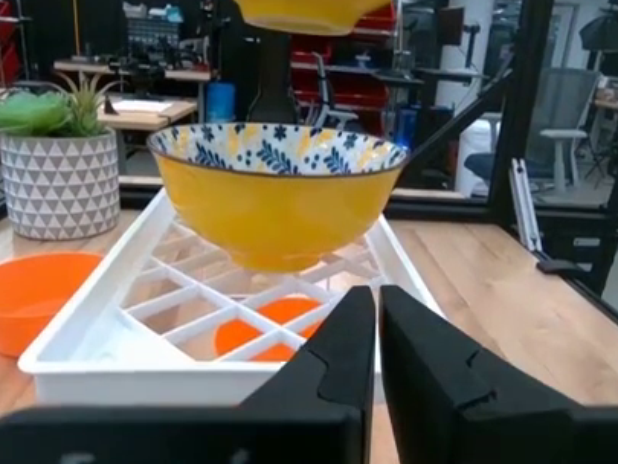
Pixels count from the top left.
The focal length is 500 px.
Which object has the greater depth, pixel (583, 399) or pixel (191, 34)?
pixel (191, 34)
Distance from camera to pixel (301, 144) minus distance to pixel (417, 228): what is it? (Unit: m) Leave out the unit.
-0.464
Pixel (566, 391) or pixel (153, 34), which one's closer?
pixel (566, 391)
